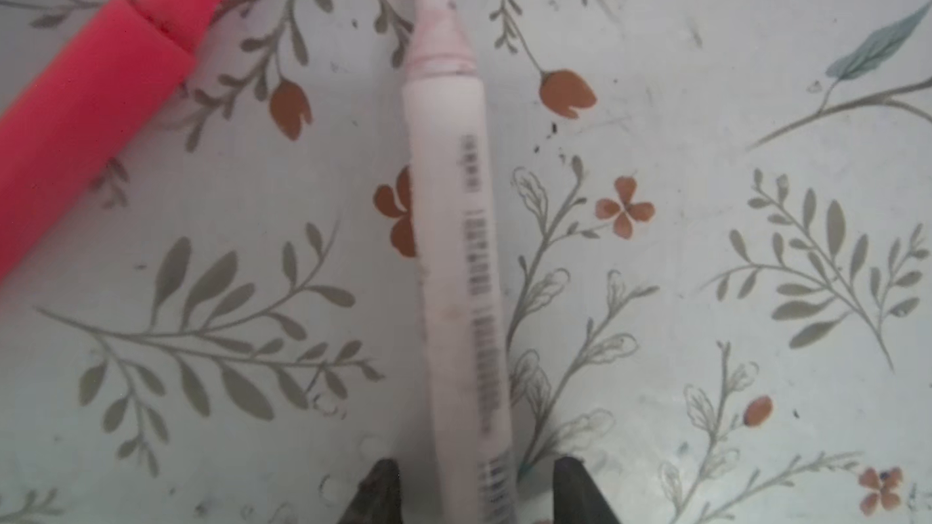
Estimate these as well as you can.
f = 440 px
nearer jaws the white pen at (459, 264) vs the pink pen at (32, 162)	the white pen
